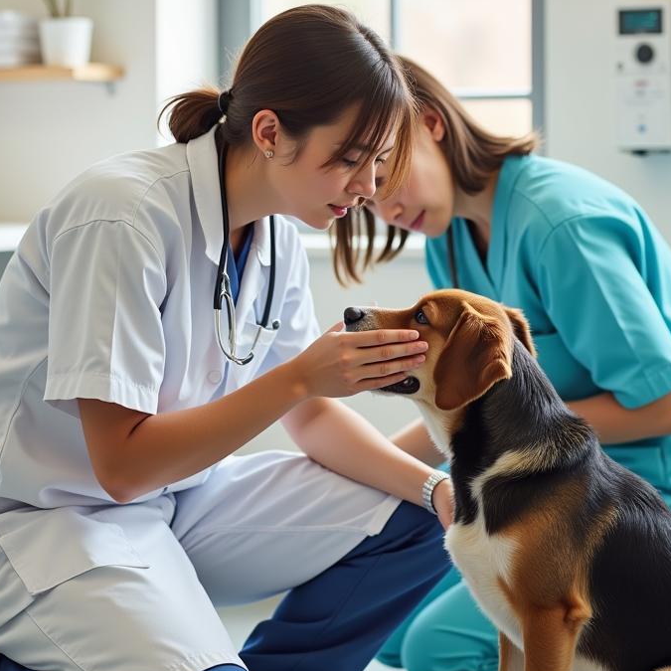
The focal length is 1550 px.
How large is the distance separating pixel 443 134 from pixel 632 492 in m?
0.86

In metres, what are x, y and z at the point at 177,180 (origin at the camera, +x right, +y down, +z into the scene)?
(-0.22, -0.21, 2.13)

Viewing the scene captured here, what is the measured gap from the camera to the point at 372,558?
235 cm

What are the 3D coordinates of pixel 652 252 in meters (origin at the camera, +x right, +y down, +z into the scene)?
(0.56, -0.15, 2.73)

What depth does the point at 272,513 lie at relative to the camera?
2377 millimetres

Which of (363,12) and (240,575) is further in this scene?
(363,12)

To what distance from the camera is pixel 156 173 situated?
2.12 metres

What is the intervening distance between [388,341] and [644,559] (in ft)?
1.51

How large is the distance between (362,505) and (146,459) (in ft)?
1.50

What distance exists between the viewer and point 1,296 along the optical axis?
2.19 metres

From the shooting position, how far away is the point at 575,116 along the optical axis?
374cm

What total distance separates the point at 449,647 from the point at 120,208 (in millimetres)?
1160

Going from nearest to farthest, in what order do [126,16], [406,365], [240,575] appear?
[406,365], [240,575], [126,16]

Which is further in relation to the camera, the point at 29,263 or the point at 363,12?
the point at 363,12

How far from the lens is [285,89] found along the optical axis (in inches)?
80.8

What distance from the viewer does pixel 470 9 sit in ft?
13.4

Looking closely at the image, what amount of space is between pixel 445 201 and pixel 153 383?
875 mm

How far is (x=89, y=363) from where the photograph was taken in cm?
199

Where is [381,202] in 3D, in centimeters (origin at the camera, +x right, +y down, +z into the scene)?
(8, -22, 260)

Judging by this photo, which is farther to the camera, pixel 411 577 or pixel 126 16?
pixel 126 16

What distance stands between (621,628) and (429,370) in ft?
1.42

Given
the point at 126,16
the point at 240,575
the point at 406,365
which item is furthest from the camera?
the point at 126,16

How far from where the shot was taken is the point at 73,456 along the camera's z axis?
84.8 inches
